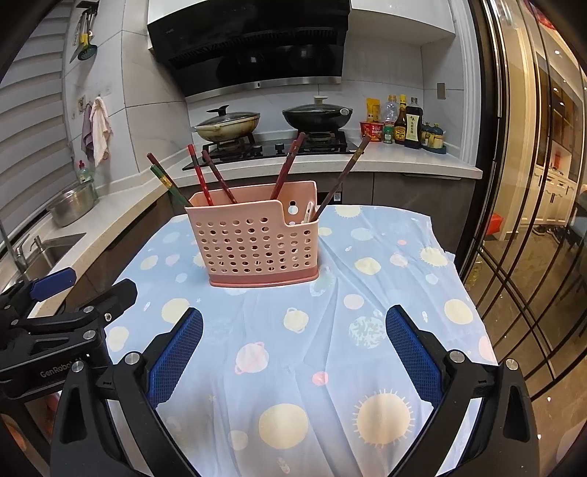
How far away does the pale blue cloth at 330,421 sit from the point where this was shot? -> Around 0.182 m.
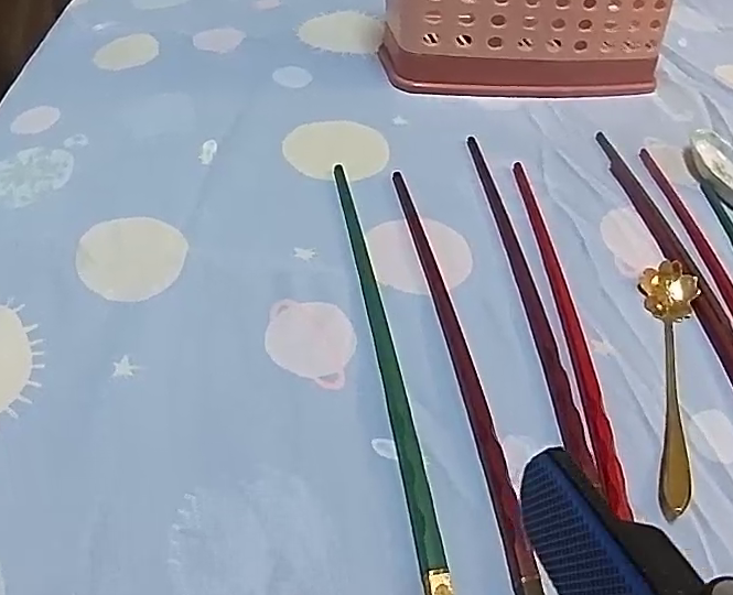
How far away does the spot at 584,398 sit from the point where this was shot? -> Around 0.241 m.
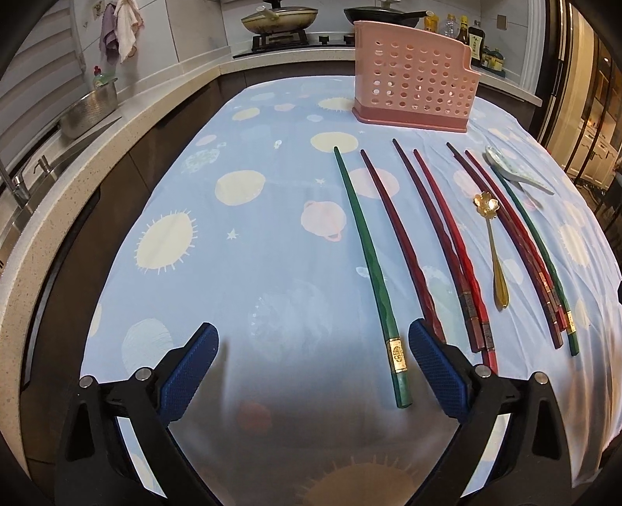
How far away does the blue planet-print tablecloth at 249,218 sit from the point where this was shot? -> Around 0.185 m.
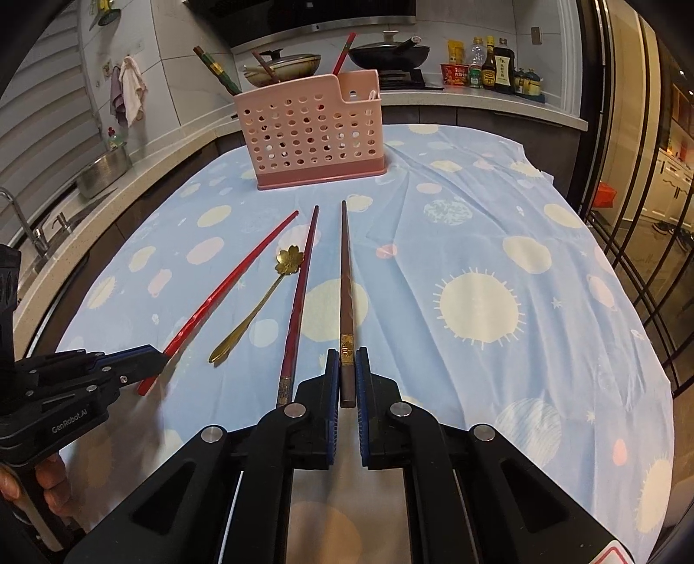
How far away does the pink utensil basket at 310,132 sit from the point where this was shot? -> Around 0.288 m.
